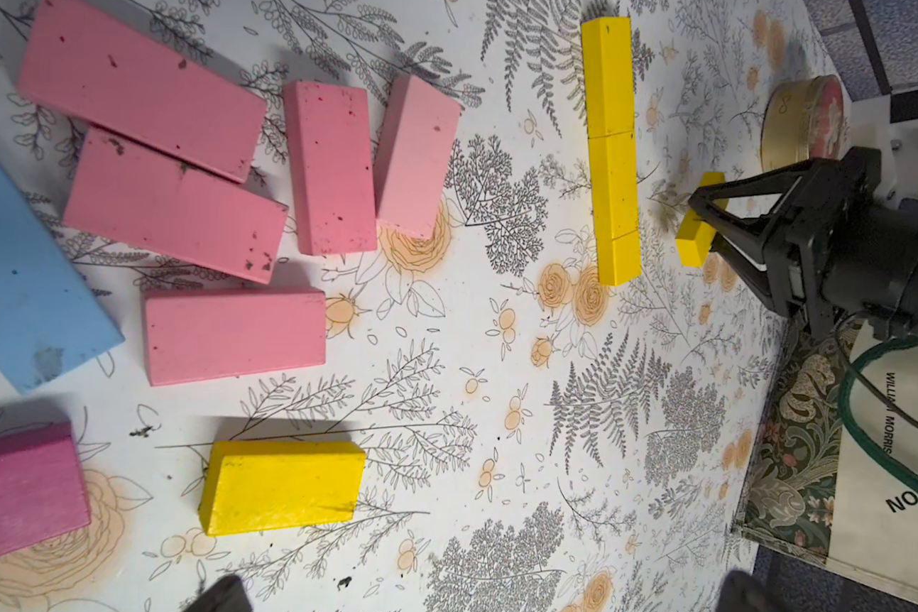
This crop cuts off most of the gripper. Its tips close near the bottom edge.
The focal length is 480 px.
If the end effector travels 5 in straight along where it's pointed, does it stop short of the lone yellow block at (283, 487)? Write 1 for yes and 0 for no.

0

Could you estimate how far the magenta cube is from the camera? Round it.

5 in.

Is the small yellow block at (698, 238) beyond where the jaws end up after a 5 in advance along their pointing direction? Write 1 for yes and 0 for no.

1

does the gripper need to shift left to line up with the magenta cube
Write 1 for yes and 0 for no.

1

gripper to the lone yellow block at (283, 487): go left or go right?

Left.

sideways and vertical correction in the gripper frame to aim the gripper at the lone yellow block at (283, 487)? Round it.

Left by 3 in, down by 2 in.

